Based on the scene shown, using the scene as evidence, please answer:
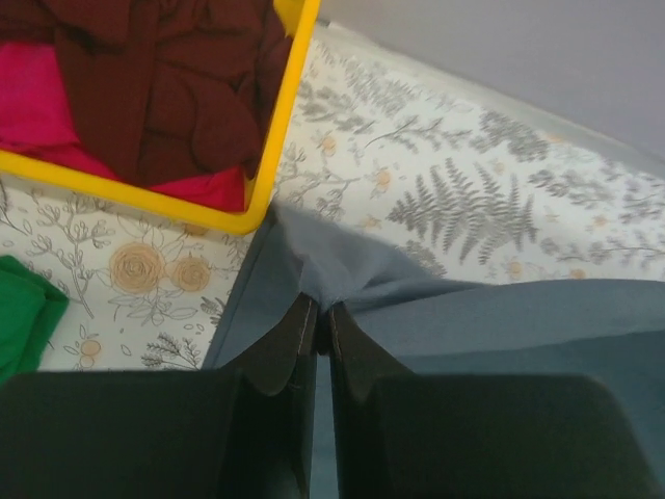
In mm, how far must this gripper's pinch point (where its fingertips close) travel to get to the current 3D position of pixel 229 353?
188

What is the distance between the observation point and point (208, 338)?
0.32 meters

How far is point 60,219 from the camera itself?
0.30 metres

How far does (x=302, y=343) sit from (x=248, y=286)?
0.757ft

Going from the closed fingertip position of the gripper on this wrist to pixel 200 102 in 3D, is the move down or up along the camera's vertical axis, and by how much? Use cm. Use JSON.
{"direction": "up", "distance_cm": 12.6}

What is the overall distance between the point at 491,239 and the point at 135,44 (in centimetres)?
33.3

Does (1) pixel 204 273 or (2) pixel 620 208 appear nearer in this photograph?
(1) pixel 204 273

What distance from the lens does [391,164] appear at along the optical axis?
37.3cm

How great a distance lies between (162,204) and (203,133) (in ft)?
0.22

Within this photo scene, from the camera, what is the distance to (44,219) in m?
0.30

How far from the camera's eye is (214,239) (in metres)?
0.33

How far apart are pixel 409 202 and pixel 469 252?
0.07m

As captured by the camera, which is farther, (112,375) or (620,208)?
(620,208)

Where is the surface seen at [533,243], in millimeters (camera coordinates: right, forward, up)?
(205, 398, 9)

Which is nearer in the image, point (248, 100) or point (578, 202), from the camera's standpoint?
point (248, 100)

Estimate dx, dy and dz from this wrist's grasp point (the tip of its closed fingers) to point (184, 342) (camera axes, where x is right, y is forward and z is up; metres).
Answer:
(-0.106, 0.161, -0.050)

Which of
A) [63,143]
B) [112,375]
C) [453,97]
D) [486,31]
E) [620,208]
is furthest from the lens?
[620,208]

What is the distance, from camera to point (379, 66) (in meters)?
0.38

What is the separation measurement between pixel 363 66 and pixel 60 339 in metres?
0.34

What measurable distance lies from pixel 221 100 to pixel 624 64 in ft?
1.16

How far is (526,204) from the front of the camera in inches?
15.83

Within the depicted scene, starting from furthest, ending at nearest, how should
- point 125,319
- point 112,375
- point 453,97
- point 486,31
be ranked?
point 453,97 > point 486,31 > point 125,319 > point 112,375

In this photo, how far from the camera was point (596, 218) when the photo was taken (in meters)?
0.42

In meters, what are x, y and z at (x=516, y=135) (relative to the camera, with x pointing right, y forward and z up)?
(0.195, 0.411, 0.119)

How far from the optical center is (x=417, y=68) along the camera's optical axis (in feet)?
1.29

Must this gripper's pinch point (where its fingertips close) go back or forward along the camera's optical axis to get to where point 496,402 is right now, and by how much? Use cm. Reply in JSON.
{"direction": "back", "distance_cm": 11.7}

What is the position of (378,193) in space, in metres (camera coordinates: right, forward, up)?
(0.049, 0.366, 0.053)
